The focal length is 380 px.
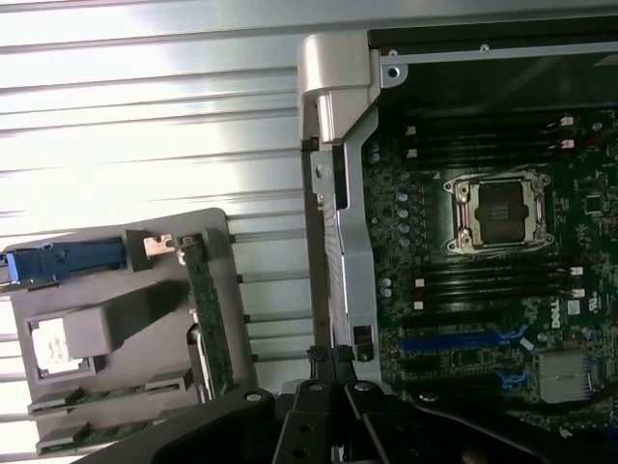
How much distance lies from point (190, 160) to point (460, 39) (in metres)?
0.259

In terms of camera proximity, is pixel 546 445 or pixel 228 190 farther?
pixel 228 190

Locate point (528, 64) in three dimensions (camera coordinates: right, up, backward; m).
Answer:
(0.132, 0.103, -0.224)

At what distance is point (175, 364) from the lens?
36.4 cm

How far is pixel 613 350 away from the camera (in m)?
0.360

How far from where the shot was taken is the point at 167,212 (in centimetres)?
37.0

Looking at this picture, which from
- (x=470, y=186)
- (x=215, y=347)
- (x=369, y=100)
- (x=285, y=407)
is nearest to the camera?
(x=285, y=407)

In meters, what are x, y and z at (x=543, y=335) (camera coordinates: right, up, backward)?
(0.223, -0.094, -0.357)

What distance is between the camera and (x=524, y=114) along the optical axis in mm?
348

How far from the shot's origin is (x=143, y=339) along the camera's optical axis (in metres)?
0.364

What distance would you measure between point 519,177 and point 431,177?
82mm

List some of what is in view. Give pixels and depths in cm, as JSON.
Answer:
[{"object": "case wall", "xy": [337, 116], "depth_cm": 20.6}, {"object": "slatted table", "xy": [145, 116], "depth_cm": 36.7}]

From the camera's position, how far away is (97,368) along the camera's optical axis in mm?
357

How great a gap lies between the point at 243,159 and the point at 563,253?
318mm

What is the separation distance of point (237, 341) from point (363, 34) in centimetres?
28.5

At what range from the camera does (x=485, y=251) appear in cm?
35.3

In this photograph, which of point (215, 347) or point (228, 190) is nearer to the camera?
point (215, 347)

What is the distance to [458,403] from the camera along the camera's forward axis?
9.6 cm
